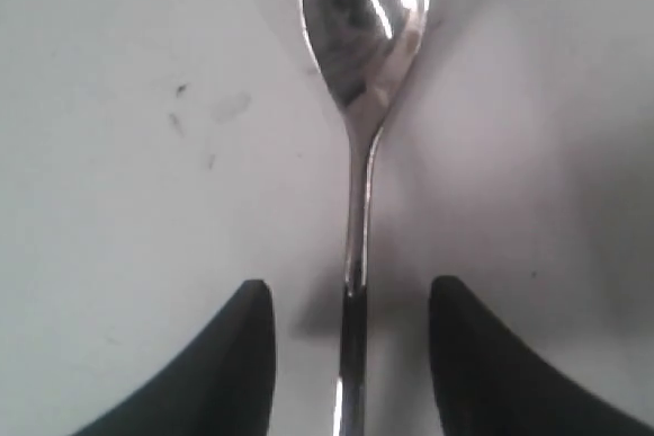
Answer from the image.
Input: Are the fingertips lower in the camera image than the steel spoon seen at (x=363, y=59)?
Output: yes
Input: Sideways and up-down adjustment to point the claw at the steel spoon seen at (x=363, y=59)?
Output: 2 mm to the right, 60 mm up
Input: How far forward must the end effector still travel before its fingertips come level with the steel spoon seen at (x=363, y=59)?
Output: 31 mm
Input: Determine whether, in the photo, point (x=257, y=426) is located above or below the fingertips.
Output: below
